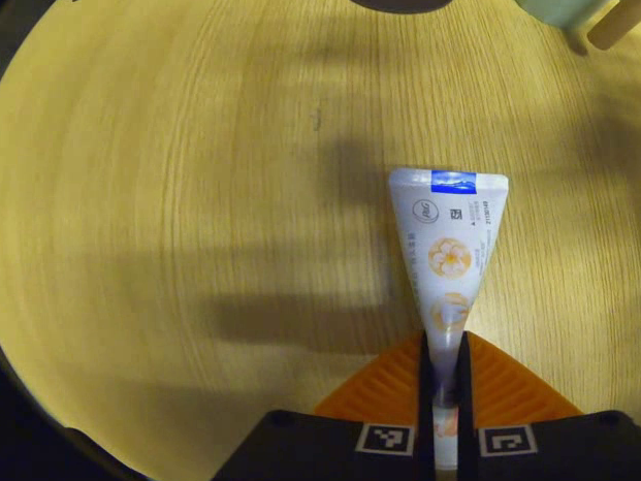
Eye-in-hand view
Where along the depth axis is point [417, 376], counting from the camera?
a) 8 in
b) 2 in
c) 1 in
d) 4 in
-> d
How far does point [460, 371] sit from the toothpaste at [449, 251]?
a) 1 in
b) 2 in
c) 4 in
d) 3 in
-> b
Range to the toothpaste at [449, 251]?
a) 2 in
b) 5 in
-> b
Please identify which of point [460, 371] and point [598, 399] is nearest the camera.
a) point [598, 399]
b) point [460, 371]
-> b
